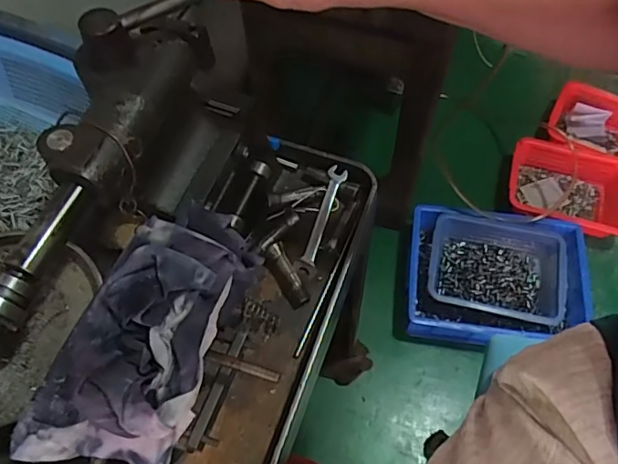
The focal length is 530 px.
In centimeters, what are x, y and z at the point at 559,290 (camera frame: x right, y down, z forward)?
(59.5, 14.0, 122.5)

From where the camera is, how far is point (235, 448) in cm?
51.8

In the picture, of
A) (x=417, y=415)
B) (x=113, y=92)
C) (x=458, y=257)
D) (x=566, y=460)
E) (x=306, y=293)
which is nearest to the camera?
(x=566, y=460)

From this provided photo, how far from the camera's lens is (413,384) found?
119.8 centimetres

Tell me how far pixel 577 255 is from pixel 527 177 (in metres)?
0.284

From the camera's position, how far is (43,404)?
0.326 meters

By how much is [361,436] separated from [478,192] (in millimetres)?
866

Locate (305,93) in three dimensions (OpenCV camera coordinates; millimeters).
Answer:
(-10, -415, 1590)

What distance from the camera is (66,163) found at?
0.381m

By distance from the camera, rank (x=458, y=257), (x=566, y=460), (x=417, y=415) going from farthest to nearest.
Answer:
(x=458, y=257) → (x=417, y=415) → (x=566, y=460)

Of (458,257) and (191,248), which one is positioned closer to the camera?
(191,248)

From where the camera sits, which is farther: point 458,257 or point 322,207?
point 458,257

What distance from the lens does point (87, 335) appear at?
1.106 feet

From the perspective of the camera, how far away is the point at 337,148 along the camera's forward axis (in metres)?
1.863

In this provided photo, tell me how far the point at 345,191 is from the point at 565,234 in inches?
32.72

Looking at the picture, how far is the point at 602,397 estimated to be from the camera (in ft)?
1.073

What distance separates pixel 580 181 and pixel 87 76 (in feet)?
4.401

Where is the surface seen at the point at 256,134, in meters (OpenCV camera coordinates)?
(-0.178, -0.330, 1.805)

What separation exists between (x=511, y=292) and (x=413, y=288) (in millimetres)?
232

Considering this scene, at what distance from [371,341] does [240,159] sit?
80.8cm

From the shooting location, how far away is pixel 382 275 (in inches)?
52.68

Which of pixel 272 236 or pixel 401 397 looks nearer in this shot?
pixel 272 236

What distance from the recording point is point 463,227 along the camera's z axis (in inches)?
50.79
